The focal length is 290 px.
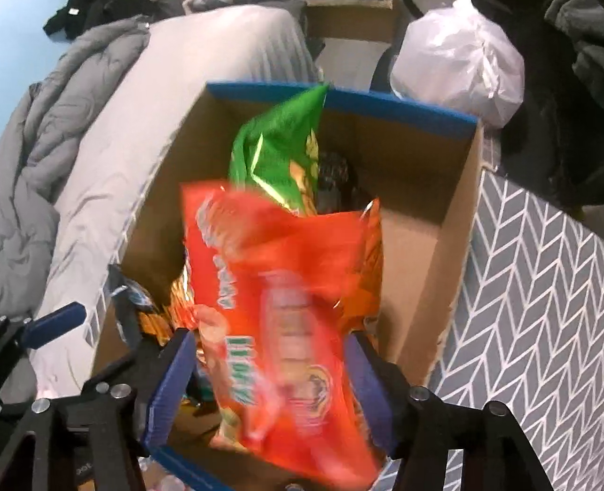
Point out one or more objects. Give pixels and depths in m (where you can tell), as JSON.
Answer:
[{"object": "box", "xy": [342, 99], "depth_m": 0.183}, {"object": "green bag", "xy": [280, 151], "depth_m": 0.164}, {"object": "blurred orange bag", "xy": [280, 334]}]

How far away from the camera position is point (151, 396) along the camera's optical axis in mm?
67

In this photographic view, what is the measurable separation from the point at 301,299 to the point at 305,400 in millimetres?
48

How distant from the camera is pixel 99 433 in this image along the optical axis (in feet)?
0.16

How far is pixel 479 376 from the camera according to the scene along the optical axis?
20.2cm

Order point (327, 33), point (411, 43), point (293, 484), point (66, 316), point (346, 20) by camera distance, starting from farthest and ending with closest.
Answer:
point (327, 33) → point (346, 20) → point (411, 43) → point (293, 484) → point (66, 316)

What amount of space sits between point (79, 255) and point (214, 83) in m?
0.82

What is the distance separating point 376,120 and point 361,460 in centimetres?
20.7

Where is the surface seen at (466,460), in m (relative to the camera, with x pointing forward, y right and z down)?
(0.060, 0.054, 0.064)

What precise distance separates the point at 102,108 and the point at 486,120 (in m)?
1.27

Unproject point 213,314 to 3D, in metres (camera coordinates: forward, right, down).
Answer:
(0.126, -0.040, 0.031)

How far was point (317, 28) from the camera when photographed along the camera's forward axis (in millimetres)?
1161

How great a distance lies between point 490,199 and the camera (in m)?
0.23

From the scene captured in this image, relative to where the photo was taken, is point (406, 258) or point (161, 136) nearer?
point (406, 258)

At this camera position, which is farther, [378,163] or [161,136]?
[161,136]

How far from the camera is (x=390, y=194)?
0.848 feet

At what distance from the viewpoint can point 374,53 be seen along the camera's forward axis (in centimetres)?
113.7

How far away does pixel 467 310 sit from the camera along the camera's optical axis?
22.0cm
